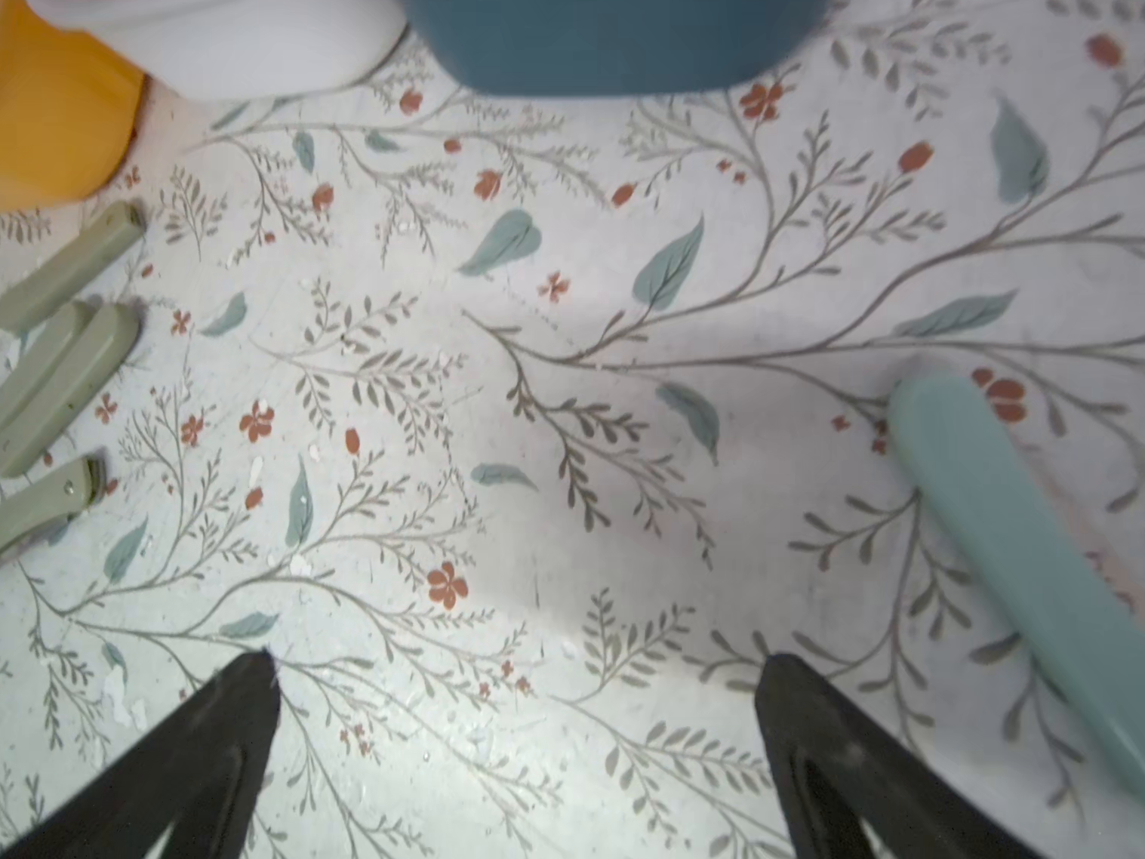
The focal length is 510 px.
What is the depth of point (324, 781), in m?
0.175
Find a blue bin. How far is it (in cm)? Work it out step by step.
Position in the image: (537, 23)
Opposite edges: (413, 24), (816, 24)
Size in pixels = 816 - 413 = 403 px
Physical size ≈ 12.0 cm
Distance = focal length * physical size / size in pixels = 510 * 12.0 / 403 = 15.2 cm
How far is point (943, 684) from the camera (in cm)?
12.7
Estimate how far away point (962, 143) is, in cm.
14.6
